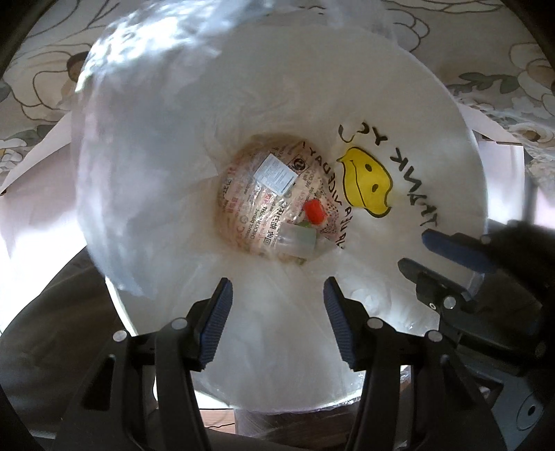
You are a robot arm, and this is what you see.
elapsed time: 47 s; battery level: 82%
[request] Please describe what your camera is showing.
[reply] A black gripper is held over a white, plastic-lined bin with a yellow cartoon face on its side and a few bits of rubbish, including printed paper and a small red item, at the bottom.
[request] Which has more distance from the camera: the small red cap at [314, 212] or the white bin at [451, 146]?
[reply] the small red cap
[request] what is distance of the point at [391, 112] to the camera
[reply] 125 millimeters
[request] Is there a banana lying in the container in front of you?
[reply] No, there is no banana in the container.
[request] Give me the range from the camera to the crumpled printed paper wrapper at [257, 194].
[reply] 350 millimeters
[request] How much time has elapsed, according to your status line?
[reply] The elapsed time is 47 s.
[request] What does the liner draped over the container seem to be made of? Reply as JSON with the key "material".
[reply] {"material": "plastic"}
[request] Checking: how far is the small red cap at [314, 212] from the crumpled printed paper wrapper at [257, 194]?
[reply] 101 millimeters
